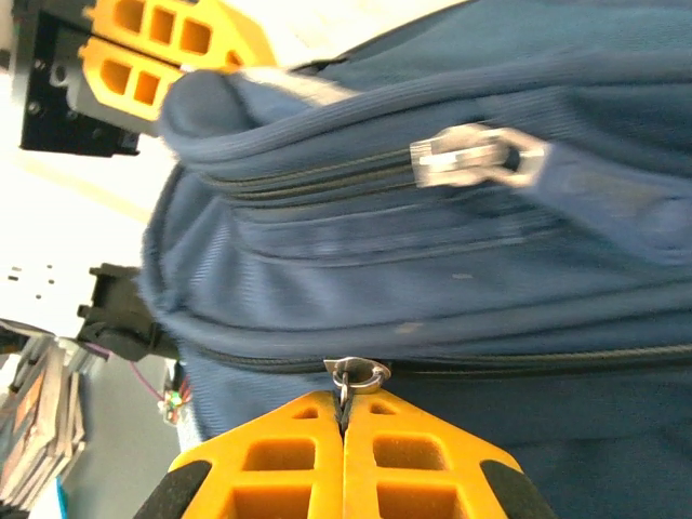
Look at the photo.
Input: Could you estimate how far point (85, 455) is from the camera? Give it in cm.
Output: 68.4
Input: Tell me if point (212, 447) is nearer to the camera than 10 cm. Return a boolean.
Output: true
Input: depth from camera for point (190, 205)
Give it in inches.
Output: 4.5
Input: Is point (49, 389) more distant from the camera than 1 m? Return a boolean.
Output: false
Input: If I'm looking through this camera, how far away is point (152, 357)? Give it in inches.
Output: 24.9
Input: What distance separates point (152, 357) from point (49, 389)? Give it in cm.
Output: 25.1
